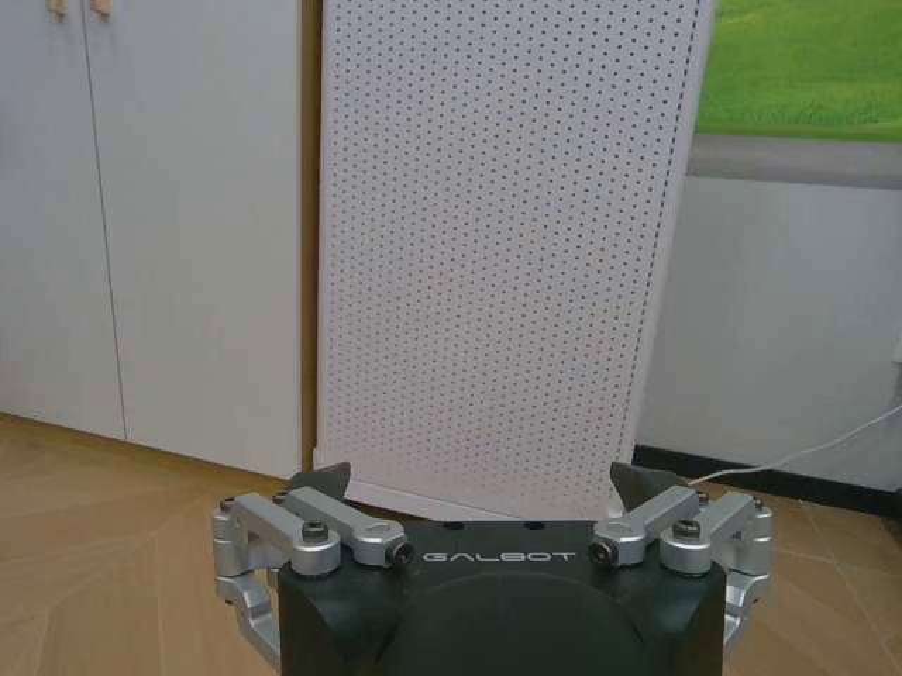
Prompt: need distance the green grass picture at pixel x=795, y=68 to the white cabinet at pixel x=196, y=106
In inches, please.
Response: Estimated: 43.9 inches.

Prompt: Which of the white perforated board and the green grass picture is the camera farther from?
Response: I think the green grass picture.

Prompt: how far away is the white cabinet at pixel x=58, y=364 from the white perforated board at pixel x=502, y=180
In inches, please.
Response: That's roughly 38.7 inches.

